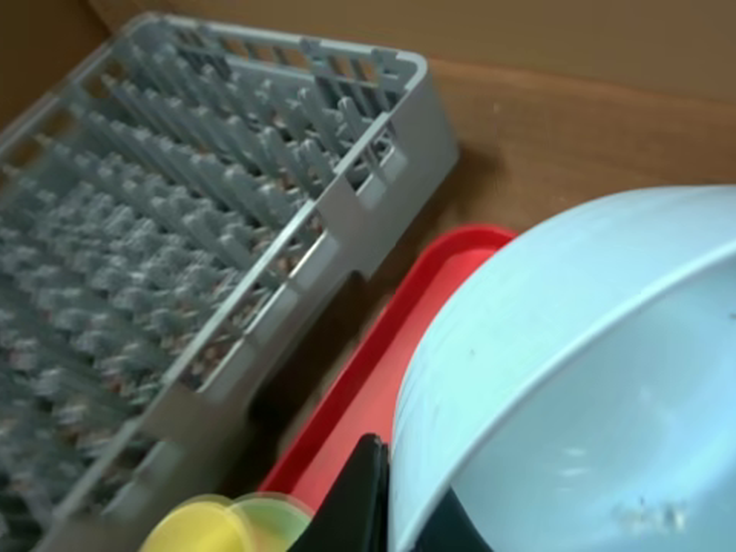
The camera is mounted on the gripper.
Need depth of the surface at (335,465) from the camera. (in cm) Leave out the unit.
35.8
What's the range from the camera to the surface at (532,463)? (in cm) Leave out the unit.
13.5
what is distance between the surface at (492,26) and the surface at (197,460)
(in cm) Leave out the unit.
46.9
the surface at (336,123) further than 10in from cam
Yes.
